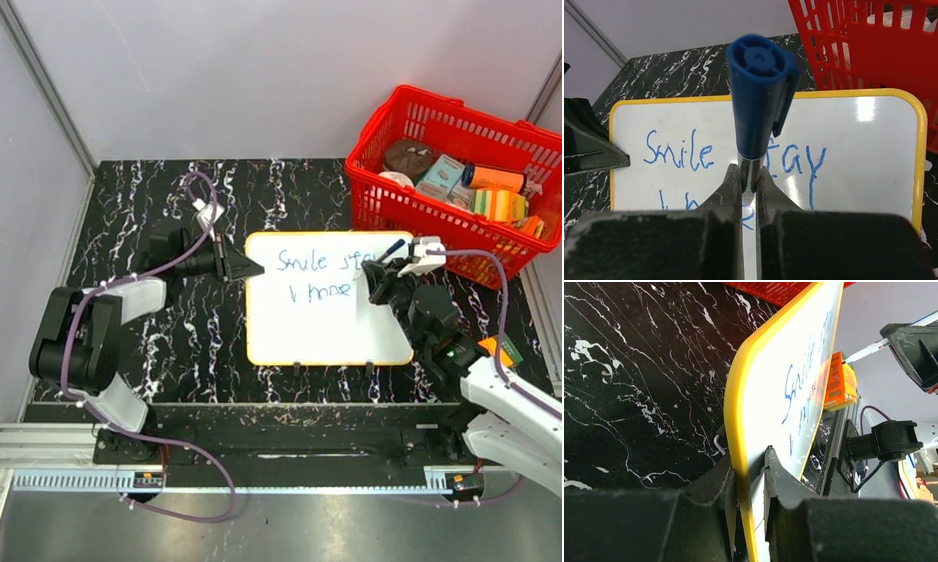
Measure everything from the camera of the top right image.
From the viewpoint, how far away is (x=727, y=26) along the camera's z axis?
2.021ft

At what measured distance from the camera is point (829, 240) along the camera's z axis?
3.1 cm

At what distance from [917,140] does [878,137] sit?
27 millimetres

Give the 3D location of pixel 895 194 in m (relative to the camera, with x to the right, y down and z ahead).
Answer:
(0.111, 0.041, 0.177)

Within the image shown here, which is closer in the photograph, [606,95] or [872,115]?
[872,115]

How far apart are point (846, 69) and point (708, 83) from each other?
37.6 cm

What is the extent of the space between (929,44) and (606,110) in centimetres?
75.3

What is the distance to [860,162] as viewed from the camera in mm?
189

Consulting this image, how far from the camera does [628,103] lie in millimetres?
293

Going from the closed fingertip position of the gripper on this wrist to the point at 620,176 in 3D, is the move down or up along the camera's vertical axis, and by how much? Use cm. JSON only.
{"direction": "down", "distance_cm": 2.6}

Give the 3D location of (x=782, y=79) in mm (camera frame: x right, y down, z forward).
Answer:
(6, -13, 47)

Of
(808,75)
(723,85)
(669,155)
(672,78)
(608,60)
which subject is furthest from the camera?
(608,60)

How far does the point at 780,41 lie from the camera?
57.9cm

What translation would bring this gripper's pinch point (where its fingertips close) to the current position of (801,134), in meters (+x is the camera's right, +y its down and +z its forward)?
(0.045, -0.027, 0.059)

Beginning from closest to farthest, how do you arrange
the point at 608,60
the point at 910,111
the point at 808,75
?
1. the point at 910,111
2. the point at 808,75
3. the point at 608,60

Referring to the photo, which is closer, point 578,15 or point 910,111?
point 910,111

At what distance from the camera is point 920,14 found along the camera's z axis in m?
0.180

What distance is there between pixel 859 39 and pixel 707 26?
0.507 m

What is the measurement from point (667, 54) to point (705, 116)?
23.76 inches

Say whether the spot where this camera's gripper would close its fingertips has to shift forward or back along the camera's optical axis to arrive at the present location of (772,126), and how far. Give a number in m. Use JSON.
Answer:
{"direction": "back", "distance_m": 0.080}

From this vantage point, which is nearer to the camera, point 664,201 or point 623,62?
point 664,201

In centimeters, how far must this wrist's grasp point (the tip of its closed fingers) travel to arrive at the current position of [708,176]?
10.8

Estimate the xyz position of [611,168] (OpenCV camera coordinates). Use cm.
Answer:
(-19.1, 3.6, 30.6)

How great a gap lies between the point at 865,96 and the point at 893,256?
182 millimetres

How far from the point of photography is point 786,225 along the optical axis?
0.038m

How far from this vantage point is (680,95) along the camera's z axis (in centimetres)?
58.9

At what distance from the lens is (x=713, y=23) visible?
2.023 ft
